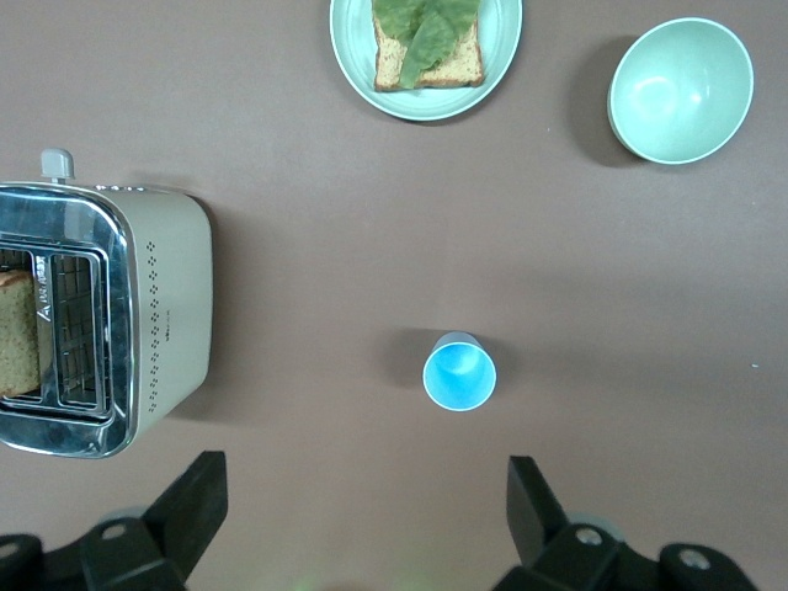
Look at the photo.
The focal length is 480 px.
> Would turning the camera right reduce the error in centring the toaster?
A: yes B: no
B
> If a plan requires the brighter blue cup to be right of the gripper in the camera view, is that requirement met?
A: no B: yes
B
> If the photo is rotated 180 degrees, on which side of the toaster does the brighter blue cup appear, left or right?
A: left B: right
A
